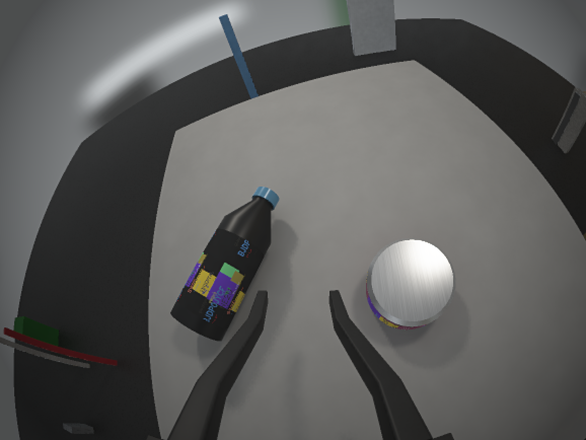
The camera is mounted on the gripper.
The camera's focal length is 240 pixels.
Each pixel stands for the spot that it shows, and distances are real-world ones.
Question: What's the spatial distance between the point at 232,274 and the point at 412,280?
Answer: 16 cm.

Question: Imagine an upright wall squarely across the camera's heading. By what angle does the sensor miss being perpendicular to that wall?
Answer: 35°.

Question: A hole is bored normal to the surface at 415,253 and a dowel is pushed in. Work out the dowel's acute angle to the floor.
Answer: 90°.

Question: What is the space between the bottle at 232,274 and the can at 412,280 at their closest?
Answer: 11 cm.

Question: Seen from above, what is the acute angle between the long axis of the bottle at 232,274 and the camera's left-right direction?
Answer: 65°.

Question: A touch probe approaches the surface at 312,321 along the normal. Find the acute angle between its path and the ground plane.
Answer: 90°.

